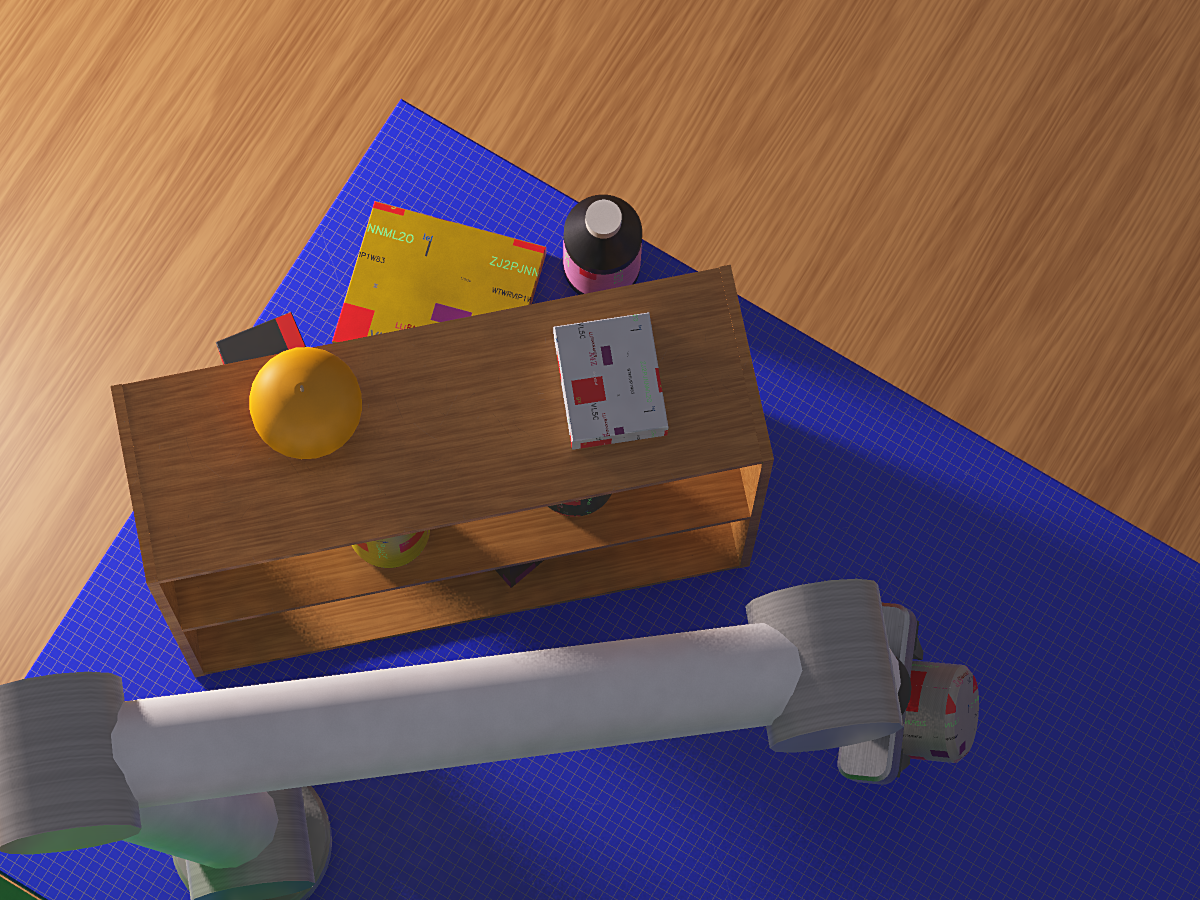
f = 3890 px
From the lens, the box at pixel [433, 273] is about 3.35 meters away.
From the lens, the bottle at pixel [602, 244] is about 3.26 meters away.
From the lens, pixel [343, 310] is about 3.35 meters away.
